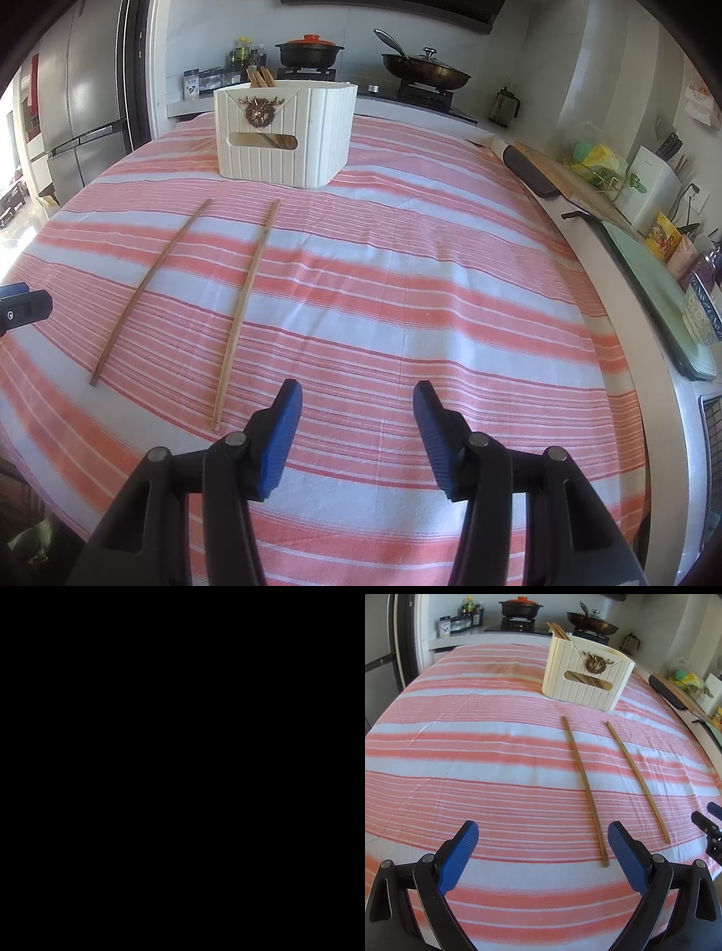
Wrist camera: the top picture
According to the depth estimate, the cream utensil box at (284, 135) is 255mm from the camera.
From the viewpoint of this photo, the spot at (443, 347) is 185mm away.
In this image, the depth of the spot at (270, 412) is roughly 89mm.
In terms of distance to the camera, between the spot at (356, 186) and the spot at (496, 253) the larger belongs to the spot at (356, 186).
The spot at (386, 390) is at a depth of 163mm.
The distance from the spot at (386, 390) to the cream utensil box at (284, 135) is 279mm.
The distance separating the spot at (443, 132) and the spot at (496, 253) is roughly 556mm.
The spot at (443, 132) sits 615mm from the camera.
